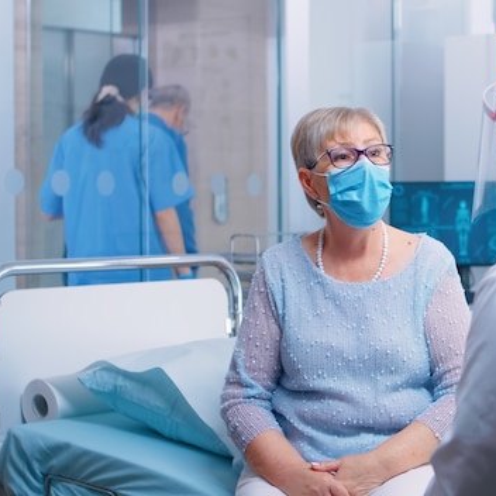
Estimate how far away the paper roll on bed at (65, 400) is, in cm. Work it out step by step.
Endpoints: (22, 418), (108, 406)
Actual span ≈ 22.5 cm
Span in the image = √((108 - 22)² + (418 - 406)²) = 87 px
Focal length ≈ 1240 px
Depth = focal length · actual span / span in the image = 1240 · 22.5 / 87 = 320.7 cm
